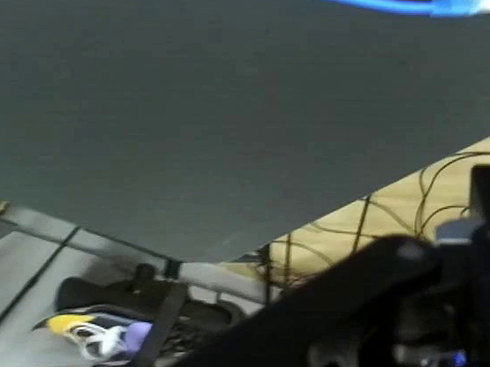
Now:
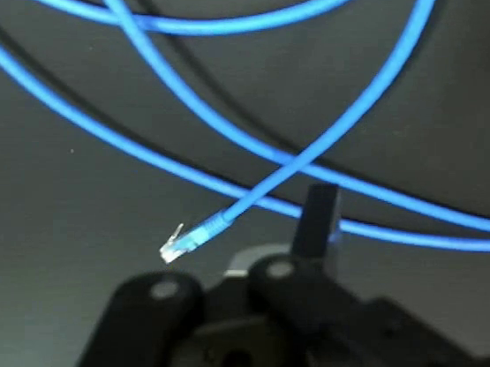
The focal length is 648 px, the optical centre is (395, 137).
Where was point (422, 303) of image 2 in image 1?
[129, 22]
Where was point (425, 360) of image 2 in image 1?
on the gripper
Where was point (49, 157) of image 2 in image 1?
out of view
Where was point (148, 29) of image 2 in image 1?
out of view
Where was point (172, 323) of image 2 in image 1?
on the gripper
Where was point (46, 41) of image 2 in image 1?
out of view
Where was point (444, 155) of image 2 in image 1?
out of view
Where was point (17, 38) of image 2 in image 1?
out of view
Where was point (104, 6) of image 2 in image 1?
out of view
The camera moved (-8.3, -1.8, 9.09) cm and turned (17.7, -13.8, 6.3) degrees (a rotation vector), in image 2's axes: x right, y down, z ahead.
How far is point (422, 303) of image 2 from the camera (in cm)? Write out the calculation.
In image 1: (129, 22)
Lens distortion: small
Without the rotation = (129, 22) rotated by (-17.7, 13.8, -6.3) degrees = (299, 245)
Disparity in x = 299 − 422 = -123 px
Pixels from centre = 299 − 395 = -96 px
Depth = (focal length × move right − pixels from centre × move ahead) ÷ disparity = (648 × (-8.3) − (-96) × 9.09) ÷ (-123) = (-5378.4 − (-872.64)) ÷ (-123) = -4505.76 ÷ (-123) = 36.6 cm
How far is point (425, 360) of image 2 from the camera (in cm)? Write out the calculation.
In image 1: it moves with the camera, so can't triangulate
Estimated depth ≈ 8.6 cm
